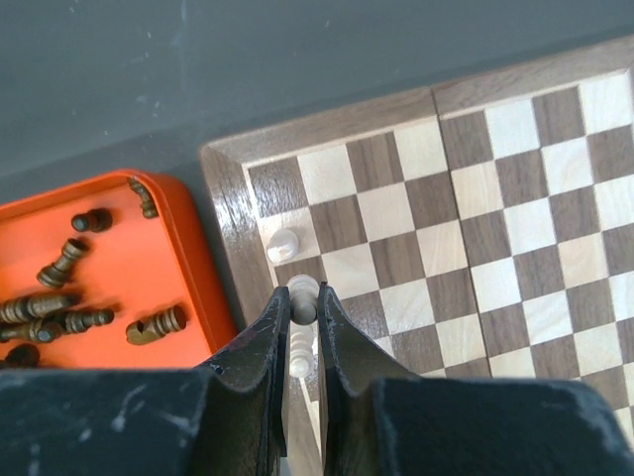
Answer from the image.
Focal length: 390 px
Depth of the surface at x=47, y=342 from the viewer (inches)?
9.4 inches
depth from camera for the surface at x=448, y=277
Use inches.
9.5 inches
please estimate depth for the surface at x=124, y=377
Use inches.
1.4 inches
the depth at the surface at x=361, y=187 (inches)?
9.2 inches
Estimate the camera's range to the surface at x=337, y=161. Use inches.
9.1 inches
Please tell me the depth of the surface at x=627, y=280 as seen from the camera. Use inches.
9.8 inches
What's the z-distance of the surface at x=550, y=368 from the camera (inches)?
10.0 inches
